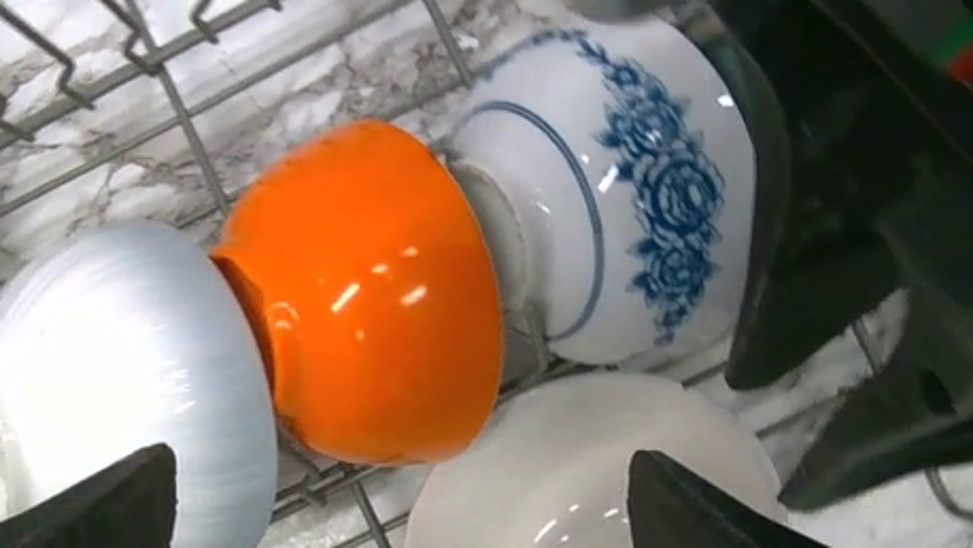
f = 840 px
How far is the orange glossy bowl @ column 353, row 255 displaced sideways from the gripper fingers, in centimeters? Left: 1.7 centimeters.
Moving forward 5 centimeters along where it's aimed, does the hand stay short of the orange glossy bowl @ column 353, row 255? Yes.
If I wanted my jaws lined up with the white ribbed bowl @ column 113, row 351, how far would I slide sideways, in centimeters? Left: 8.2 centimeters.
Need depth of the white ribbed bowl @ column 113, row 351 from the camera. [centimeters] Approx. 22.7 centimeters.
